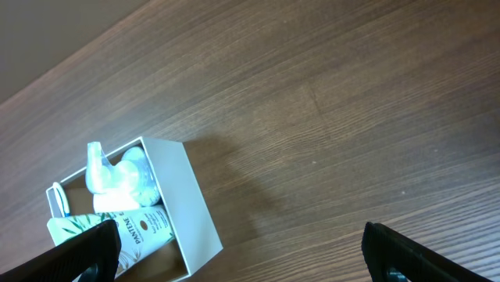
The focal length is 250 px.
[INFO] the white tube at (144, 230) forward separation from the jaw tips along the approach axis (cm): 16.4
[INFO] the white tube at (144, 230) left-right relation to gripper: left
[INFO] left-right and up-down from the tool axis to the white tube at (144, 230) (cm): 12.8 to the left, 15.9 down
